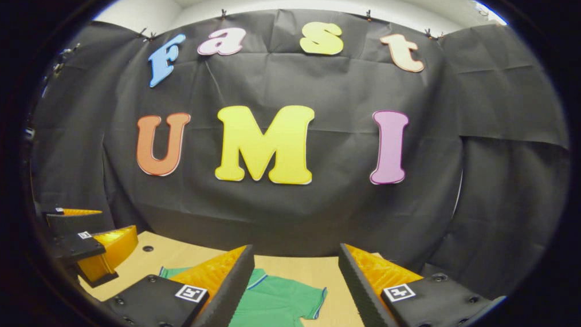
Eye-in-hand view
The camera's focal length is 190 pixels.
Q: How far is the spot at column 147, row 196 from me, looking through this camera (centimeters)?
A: 63.7 centimeters from the camera.
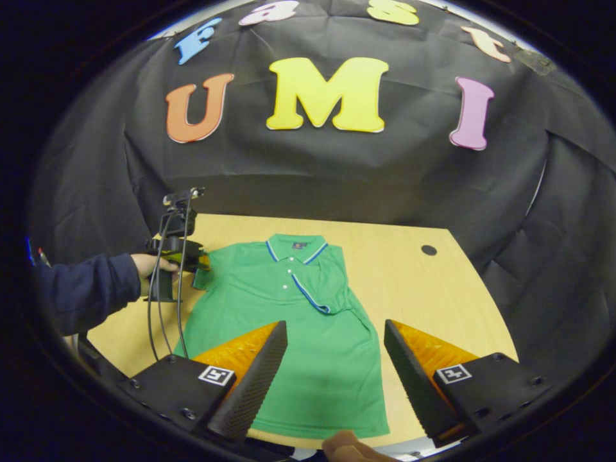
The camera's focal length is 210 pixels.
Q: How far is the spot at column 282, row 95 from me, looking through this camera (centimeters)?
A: 49.9 centimeters from the camera.
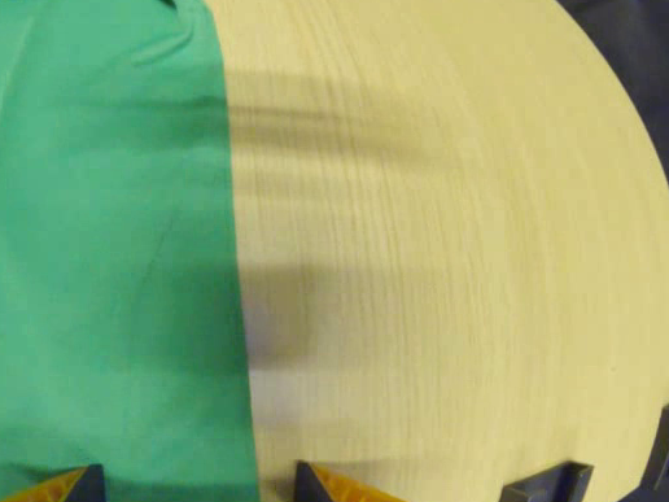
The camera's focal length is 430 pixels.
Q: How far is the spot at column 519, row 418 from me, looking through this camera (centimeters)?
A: 16.2 centimeters from the camera.
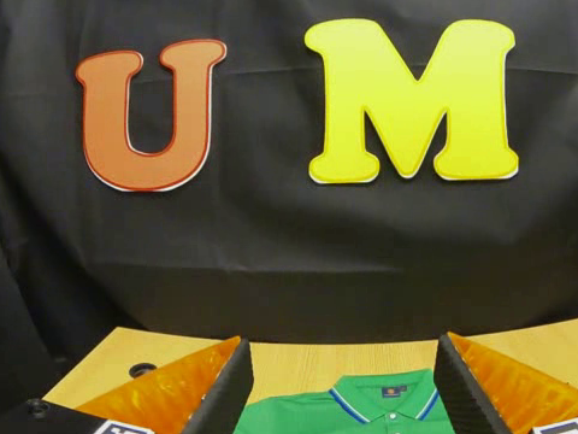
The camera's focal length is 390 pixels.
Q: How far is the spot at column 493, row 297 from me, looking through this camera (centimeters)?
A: 63.4 centimeters from the camera.
